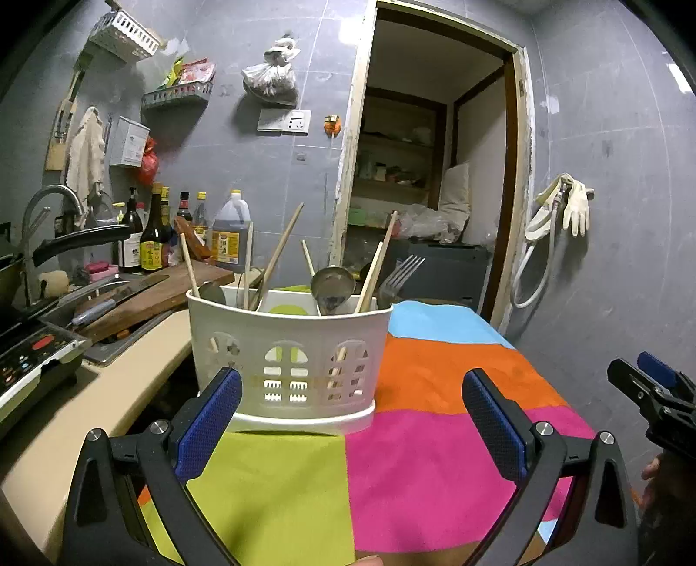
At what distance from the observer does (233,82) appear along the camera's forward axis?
25.67 inches

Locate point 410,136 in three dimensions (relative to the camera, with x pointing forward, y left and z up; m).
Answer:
(1.926, -0.510, 1.321)

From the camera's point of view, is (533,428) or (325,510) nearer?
(533,428)

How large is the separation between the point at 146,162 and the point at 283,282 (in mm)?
666

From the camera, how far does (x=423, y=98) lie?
1.746 meters

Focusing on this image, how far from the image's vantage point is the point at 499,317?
3.292 ft

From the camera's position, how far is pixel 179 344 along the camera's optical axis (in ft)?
1.094

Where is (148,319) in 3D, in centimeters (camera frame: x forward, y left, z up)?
(38.2, 36.3, -4.6)

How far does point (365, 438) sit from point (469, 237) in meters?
1.639

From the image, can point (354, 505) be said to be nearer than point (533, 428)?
No

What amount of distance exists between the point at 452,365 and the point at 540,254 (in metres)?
0.810

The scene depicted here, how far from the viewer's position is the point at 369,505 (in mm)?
159

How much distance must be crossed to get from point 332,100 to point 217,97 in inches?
16.32

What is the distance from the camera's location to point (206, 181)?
75.1 cm

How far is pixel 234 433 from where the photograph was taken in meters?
0.213

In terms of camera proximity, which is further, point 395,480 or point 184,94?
point 184,94

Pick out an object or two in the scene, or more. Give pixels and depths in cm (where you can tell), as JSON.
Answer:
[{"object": "fork", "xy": [400, 272]}, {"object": "knife", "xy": [133, 289], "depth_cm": 44.7}, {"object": "striped cloth", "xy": [435, 436], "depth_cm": 24.4}, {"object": "metal spoon", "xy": [333, 285], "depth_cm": 24.9}, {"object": "tap", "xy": [48, 205]}, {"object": "white plastic utensil caddy", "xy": [287, 362], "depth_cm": 20.6}]

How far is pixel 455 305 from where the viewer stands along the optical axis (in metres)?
0.628
